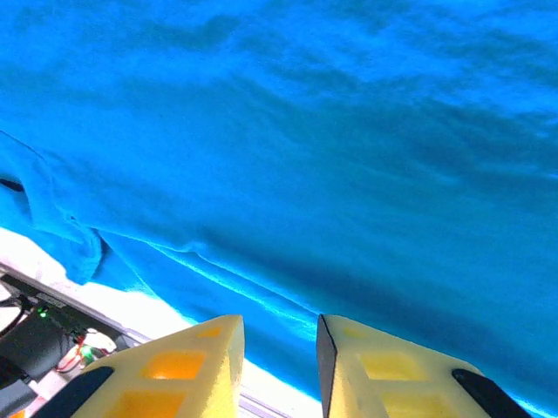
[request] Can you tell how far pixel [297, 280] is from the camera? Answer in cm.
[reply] approximately 13.0 centimeters
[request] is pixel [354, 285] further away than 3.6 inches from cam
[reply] yes
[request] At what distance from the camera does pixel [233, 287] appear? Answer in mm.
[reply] approximately 150 millimeters
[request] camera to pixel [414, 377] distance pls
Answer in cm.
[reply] approximately 6.6 centimeters
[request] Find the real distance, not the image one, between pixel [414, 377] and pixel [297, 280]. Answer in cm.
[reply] approximately 6.7 centimeters
